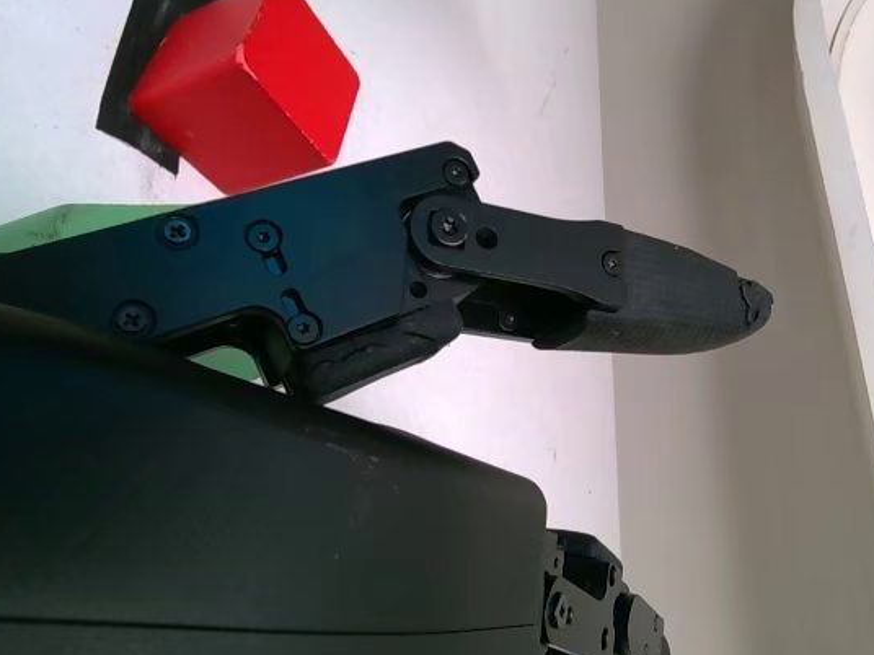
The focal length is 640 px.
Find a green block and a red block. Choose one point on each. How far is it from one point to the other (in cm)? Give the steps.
Green block: pixel (54, 224), depth ≈ 13.1 cm
Red block: pixel (247, 82), depth ≈ 18.9 cm
Gap in the image plane ≈ 5.4 cm
Depth gap = 18.9 − 13.1 = 5.8 cm
Distance = √(gap in the image plane² + depth gap²) = √(5.4² + 5.8²) = 7.9 cm
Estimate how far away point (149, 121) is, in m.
0.21
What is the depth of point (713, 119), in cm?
89.1
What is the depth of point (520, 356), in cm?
48.1
